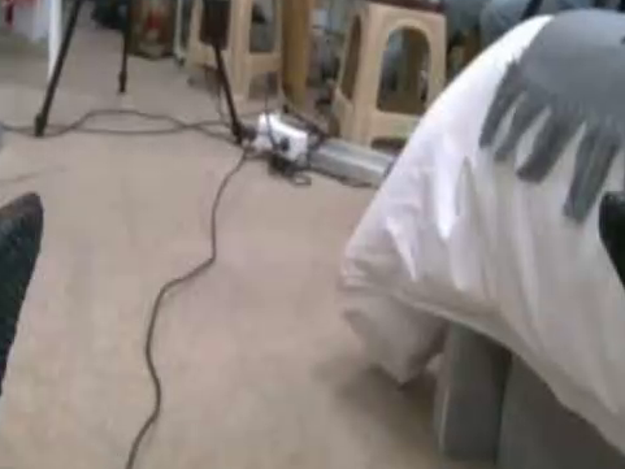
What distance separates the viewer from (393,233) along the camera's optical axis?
985 millimetres

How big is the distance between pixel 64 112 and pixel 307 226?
1.026 metres

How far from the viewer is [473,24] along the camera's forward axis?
233.5cm

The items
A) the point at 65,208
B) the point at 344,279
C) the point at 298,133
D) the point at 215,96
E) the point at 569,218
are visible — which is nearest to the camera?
the point at 569,218

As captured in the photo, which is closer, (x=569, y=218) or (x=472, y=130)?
(x=569, y=218)

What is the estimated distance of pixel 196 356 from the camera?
1.123 metres

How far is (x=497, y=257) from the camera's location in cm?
84.7

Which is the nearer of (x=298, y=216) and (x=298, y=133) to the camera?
(x=298, y=216)

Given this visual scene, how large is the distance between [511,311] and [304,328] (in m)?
0.528

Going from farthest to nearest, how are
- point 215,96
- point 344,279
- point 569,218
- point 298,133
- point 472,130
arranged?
point 215,96 > point 298,133 > point 344,279 > point 472,130 > point 569,218

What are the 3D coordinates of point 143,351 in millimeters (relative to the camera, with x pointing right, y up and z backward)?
(-299, -154, -1106)

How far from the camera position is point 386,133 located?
86.23 inches

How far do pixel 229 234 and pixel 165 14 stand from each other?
1.761 m

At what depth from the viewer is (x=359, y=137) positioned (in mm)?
2190

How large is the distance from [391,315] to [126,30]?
7.054 ft

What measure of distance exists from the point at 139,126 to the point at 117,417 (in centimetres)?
137.6

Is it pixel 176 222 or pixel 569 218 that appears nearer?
pixel 569 218

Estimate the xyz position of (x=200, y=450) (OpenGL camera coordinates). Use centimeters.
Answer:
(-16.6, -23.8, -93.3)

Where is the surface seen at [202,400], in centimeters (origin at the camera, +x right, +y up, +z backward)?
(-18.1, -20.2, -103.0)

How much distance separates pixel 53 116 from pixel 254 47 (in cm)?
105.7

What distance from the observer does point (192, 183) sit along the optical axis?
1.825 meters

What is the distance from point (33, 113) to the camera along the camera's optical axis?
211.2 cm

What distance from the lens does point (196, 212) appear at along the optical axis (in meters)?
1.650
